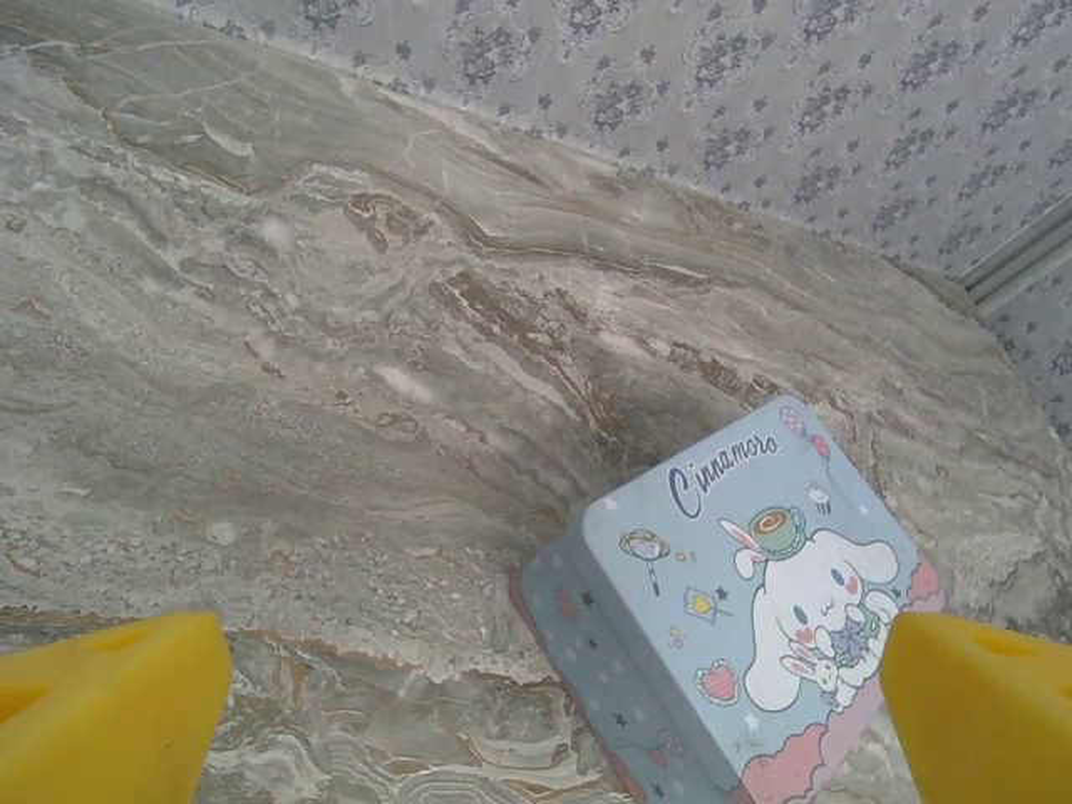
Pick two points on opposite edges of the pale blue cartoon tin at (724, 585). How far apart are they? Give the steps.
Physical size ≈ 12.7 cm
Endpoints: (655, 470), (833, 767)
Apparent size = sqrt((833 - 655)^2 + (767 - 470)^2) = 346 px
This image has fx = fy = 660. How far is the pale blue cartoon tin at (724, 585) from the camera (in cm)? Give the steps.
Depth = focal length * physical size / apparent size = 660 * 12.7 / 346 = 24.2 cm
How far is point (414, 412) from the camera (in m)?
0.331
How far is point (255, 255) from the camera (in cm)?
34.0
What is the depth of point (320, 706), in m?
0.243
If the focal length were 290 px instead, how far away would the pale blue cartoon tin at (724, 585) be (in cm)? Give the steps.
Depth = focal length * physical size / apparent size = 290 * 12.7 / 346 = 10.6 cm
